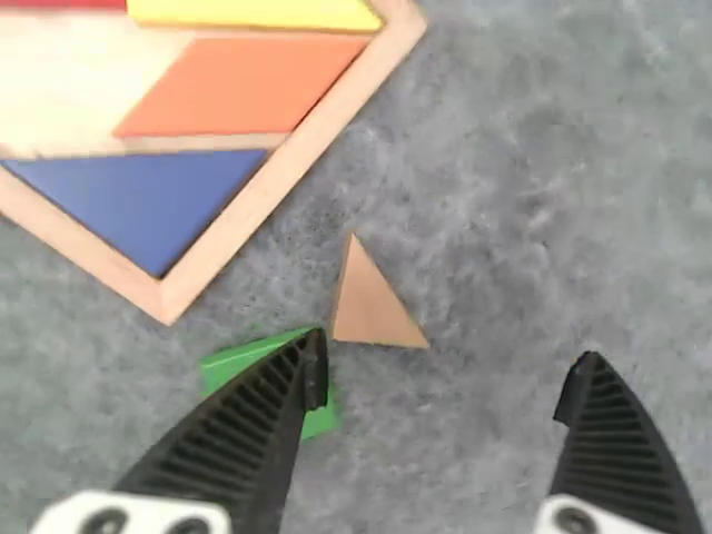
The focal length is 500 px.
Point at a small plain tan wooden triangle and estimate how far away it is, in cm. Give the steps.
Pixel: (372, 316)
Edges: (331, 331), (391, 289)
Apparent size = √((391 - 331)² + (331 - 289)²) = 73 px
Actual size ≈ 2.4 cm
Depth = focal length × actual size / apparent size = 500 × 2.4 / 73 = 16.4 cm
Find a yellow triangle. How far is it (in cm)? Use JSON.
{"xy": [352, 16], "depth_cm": 15.2}
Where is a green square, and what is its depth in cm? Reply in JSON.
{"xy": [226, 364], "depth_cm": 15.5}
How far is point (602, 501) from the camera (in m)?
0.080
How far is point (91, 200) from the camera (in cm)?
14.2
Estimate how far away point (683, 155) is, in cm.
19.6
